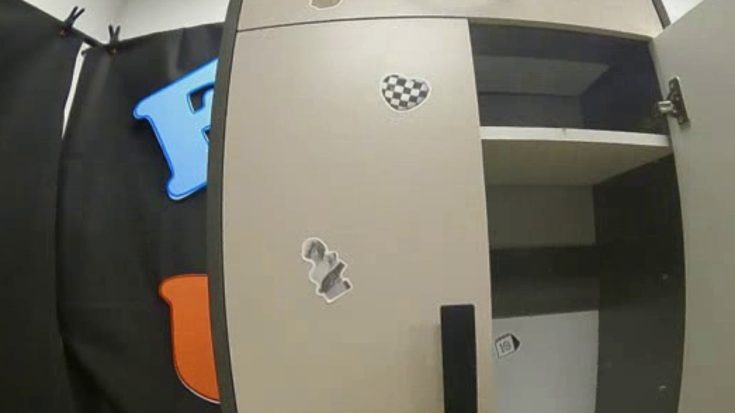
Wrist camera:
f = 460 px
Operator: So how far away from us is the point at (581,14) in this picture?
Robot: Somewhere near 44.4 centimeters.
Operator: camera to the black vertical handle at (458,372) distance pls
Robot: Maybe 36.4 centimeters.
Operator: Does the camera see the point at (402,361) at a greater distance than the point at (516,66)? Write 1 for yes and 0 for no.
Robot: 0
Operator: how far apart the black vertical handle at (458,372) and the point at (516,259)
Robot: roughly 33.5 centimeters
